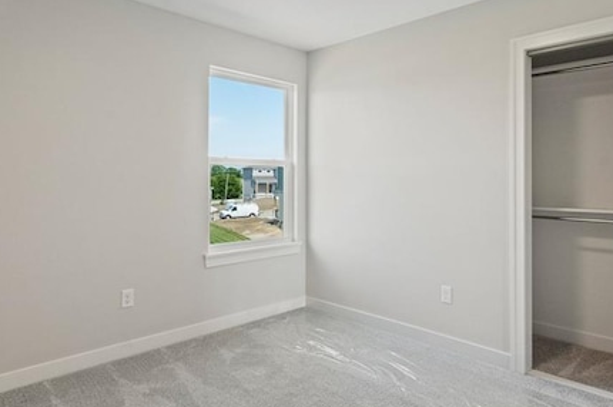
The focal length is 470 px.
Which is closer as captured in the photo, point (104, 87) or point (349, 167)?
point (104, 87)

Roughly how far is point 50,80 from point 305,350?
7.69 feet

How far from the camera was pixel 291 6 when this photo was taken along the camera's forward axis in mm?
3185

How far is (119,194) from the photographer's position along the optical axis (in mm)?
3229

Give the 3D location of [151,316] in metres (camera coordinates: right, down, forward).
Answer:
(-1.06, 0.79, 3.43)

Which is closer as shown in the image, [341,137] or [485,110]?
[485,110]

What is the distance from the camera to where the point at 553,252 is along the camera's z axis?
3458 mm

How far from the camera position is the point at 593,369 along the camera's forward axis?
2.83m

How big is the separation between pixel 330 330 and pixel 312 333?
145 mm

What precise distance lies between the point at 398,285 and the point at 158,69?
7.78 feet

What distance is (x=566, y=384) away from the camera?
2.61m

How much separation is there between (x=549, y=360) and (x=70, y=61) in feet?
11.8

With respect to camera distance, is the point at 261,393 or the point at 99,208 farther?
the point at 99,208

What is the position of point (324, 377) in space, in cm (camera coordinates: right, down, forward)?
(12, 104, 284)

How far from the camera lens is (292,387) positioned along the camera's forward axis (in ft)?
8.93

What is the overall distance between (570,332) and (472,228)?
3.93 ft

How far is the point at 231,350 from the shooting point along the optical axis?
10.9 ft

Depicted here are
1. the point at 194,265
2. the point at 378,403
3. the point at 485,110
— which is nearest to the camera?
the point at 378,403

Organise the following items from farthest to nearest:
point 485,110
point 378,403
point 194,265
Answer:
point 194,265
point 485,110
point 378,403

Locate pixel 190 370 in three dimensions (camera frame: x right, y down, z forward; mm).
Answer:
(-701, 1027, 3008)

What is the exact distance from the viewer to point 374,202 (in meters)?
3.76

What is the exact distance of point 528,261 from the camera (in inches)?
111

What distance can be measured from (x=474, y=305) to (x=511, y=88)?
57.2 inches
